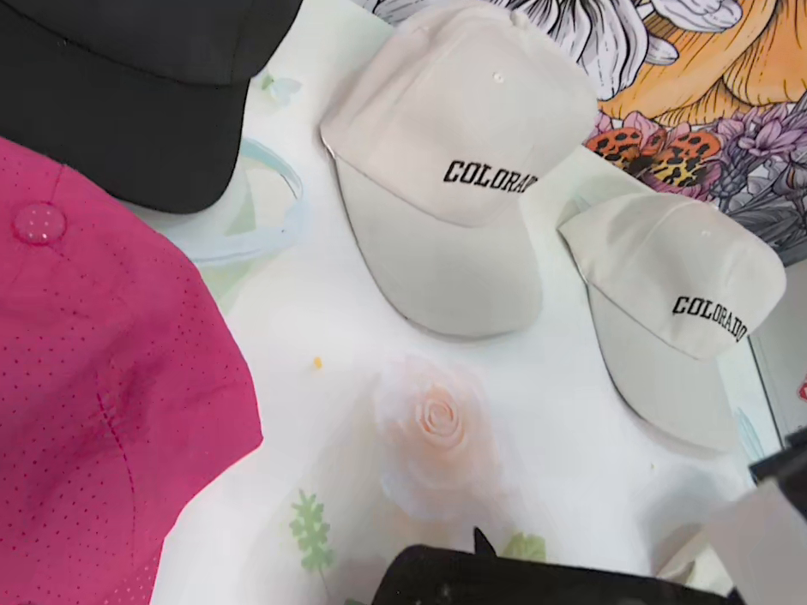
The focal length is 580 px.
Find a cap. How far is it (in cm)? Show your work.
Position in the image: (469, 106)
Edge pixels: (321, 126), (528, 187)
Apparent span = sqrt((528 - 321)**2 + (187 - 126)**2) = 216 px
Physical span ~ 14.5 cm
Depth = focal length * physical span / apparent span = 580 * 14.5 / 216 = 38.9 cm
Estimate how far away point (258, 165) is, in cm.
35.6
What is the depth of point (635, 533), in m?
0.40
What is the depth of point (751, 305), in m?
0.50
